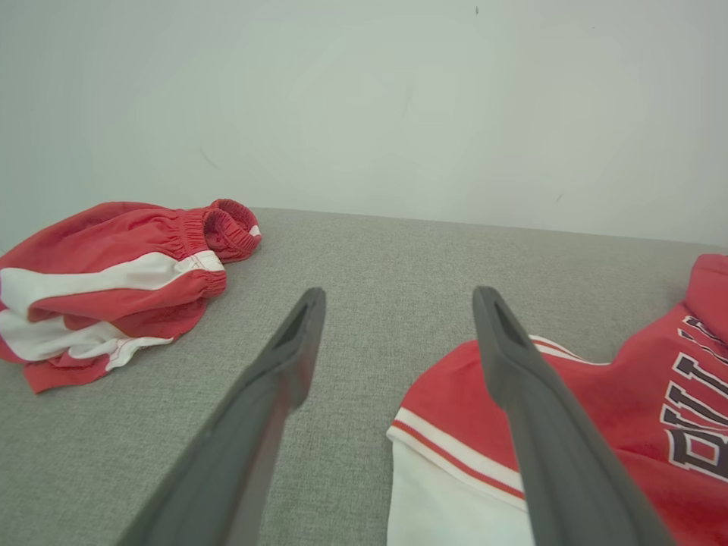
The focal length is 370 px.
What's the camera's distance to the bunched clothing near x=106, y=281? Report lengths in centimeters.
23.3
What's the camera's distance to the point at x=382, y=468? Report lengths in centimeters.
18.1
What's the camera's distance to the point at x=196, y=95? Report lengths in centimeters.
57.3
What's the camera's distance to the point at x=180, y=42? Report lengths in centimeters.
54.3
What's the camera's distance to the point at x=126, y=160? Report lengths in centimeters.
62.6
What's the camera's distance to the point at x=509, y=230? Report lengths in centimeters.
43.2
